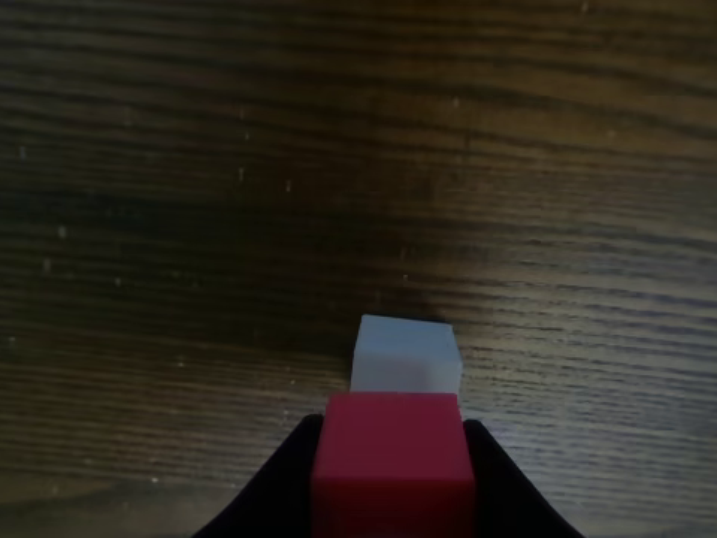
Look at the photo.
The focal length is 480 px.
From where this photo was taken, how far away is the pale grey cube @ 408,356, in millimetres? approximately 112 millimetres
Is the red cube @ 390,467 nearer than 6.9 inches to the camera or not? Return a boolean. true
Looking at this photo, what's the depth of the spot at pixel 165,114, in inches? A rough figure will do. approximately 5 inches
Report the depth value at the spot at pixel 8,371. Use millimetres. approximately 152 millimetres
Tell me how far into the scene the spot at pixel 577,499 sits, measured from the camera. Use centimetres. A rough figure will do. approximately 15 centimetres
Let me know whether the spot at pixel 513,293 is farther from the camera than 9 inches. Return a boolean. false
